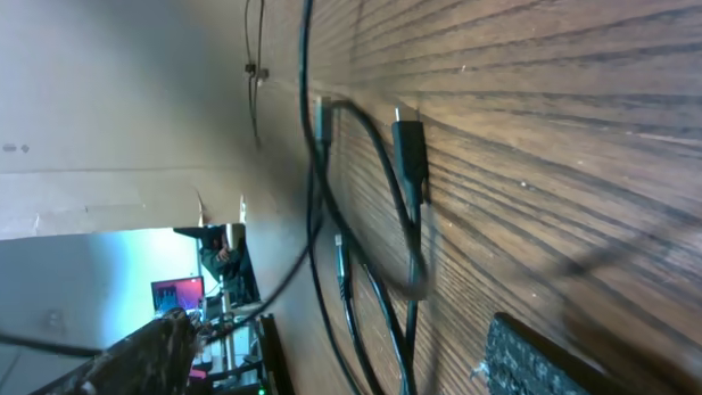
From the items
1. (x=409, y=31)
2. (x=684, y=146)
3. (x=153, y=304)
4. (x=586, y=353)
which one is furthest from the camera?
(x=153, y=304)

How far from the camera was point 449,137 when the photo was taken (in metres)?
0.136

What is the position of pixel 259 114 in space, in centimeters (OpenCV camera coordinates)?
(-14.6, -13.3, 58.9)

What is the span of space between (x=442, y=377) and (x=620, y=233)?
0.316 feet

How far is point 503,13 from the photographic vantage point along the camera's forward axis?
109 mm

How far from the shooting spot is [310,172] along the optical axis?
32.0 cm

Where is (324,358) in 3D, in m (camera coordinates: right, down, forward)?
(-0.022, 0.132, 0.305)

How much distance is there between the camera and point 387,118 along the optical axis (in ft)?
0.594

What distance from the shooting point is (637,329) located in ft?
0.260

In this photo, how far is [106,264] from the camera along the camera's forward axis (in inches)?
153.16

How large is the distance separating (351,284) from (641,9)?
0.200m

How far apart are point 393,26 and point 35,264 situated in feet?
16.337

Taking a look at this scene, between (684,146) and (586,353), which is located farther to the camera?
(586,353)

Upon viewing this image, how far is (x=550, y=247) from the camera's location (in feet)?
0.323

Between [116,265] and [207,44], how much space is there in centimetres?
390.0

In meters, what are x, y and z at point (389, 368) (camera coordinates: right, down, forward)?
(0.020, 0.089, 0.193)

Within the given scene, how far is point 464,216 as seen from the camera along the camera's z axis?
131 millimetres

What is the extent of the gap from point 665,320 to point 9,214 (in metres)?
1.142

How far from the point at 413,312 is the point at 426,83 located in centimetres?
9.9

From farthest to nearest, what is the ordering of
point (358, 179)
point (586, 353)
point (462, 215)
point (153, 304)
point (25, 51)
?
point (153, 304) > point (25, 51) > point (358, 179) > point (462, 215) > point (586, 353)

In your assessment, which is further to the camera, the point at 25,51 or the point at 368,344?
the point at 25,51

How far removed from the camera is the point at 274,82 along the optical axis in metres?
0.461

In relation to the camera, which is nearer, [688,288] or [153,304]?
[688,288]
